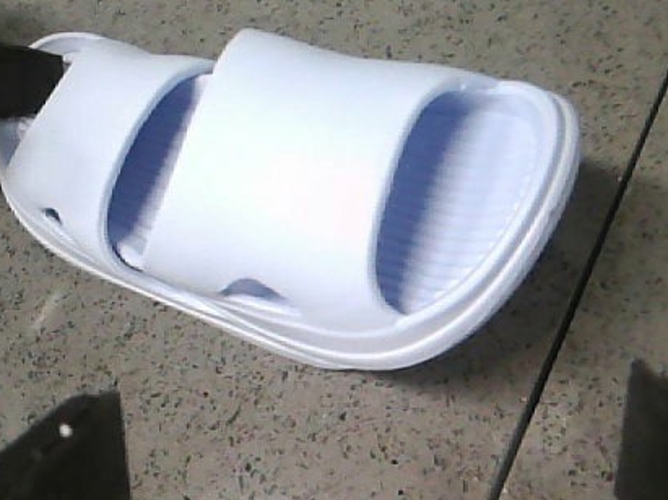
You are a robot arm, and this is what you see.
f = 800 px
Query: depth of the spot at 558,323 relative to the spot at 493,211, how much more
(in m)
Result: 0.061
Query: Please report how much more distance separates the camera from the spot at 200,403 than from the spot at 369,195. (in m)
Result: 0.089
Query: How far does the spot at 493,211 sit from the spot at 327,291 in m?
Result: 0.054
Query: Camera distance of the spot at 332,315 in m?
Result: 0.241
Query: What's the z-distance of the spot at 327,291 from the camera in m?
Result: 0.238
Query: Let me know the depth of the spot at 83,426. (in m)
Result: 0.103
